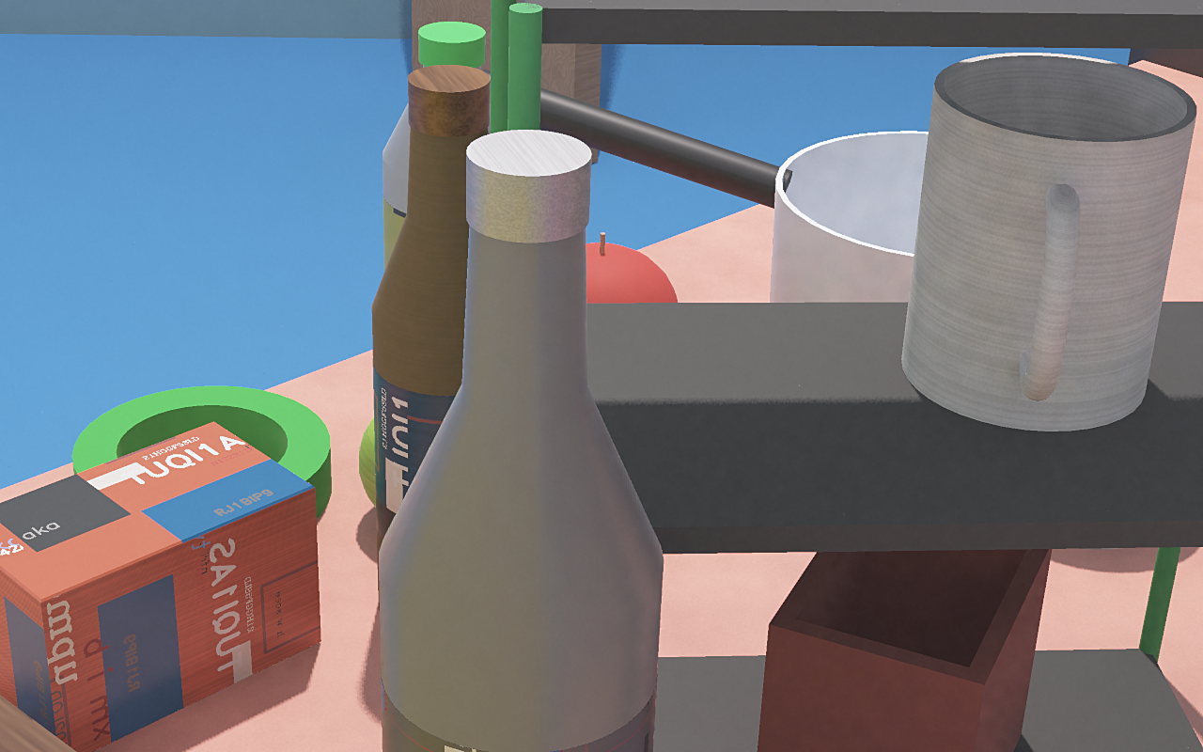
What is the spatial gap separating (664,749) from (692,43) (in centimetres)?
31.8

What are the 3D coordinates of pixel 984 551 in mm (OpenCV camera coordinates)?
(139, 64, 719)

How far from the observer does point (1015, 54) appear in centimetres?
66.4

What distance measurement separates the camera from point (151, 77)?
3.176 meters

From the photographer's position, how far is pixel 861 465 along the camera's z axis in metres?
0.617

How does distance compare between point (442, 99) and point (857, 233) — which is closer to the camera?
point (442, 99)

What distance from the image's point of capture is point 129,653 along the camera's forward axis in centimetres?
73.4

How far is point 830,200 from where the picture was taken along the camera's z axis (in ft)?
3.529

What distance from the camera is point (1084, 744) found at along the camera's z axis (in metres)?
0.750

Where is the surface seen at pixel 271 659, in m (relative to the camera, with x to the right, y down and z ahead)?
(-0.131, 0.113, 0.788)

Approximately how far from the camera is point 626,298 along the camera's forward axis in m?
0.955

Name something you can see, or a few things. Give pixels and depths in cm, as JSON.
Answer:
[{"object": "mug", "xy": [1033, 211], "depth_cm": 60.7}, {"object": "bin", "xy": [894, 684], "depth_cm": 64.9}]

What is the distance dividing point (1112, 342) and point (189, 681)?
369 millimetres

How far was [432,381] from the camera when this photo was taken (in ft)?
2.465

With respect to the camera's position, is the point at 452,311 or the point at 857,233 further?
the point at 857,233

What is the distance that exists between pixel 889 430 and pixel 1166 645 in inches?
9.96

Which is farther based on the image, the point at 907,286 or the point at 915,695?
the point at 907,286

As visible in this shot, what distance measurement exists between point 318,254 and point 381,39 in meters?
0.880
